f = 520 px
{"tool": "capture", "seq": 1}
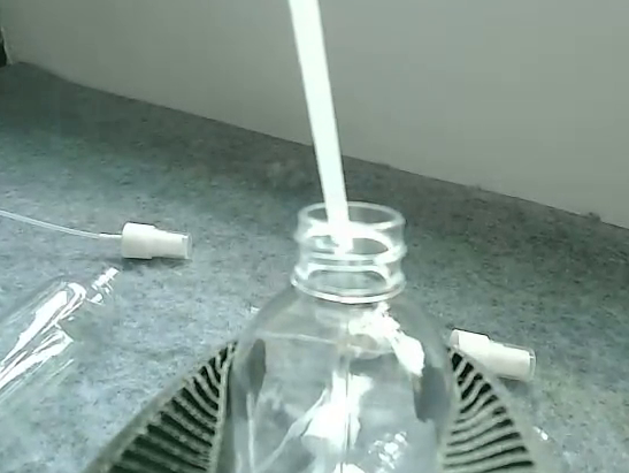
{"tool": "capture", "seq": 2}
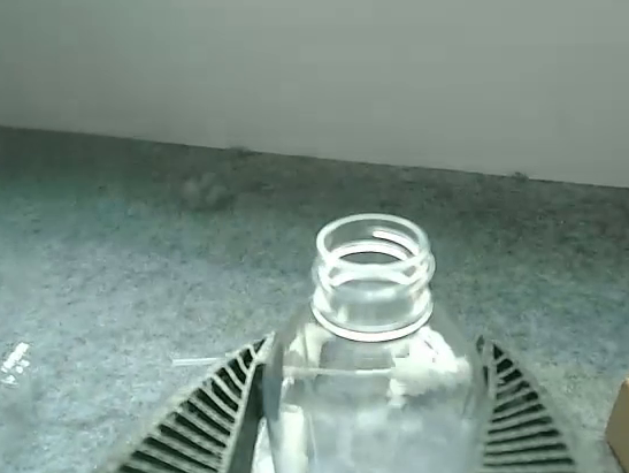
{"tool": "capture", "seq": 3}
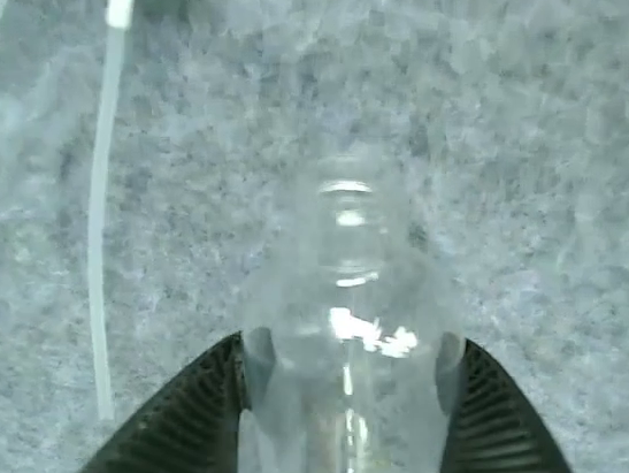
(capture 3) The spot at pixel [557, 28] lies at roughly 4.3 in from the camera.
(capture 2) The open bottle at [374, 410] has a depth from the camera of 4.0 in.
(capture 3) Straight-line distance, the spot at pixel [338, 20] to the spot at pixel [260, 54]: 0.7 in.
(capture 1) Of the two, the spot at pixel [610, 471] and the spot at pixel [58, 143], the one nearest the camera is the spot at pixel [610, 471].
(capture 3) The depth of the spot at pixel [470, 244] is 4.9 in.
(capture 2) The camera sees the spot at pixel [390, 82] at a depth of 15.8 in.
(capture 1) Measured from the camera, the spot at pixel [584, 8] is 13.8 in away.
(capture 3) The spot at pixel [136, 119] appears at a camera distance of 4.7 in.
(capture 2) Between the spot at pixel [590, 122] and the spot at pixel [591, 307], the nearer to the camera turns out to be the spot at pixel [591, 307].
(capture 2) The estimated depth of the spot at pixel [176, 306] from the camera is 12.7 in.
